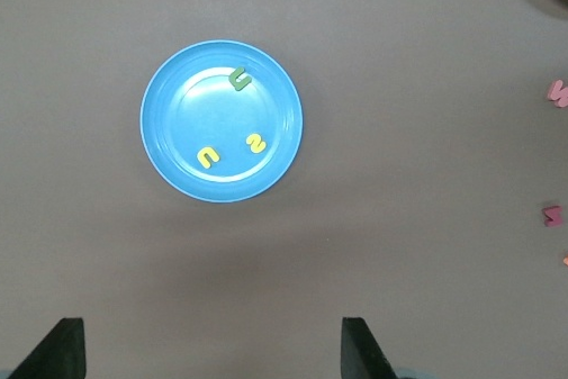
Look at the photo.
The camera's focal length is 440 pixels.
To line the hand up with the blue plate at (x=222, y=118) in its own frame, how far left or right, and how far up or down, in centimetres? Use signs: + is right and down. [-1.5, -8.3]
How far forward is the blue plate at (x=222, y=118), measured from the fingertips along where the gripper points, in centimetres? 39.1
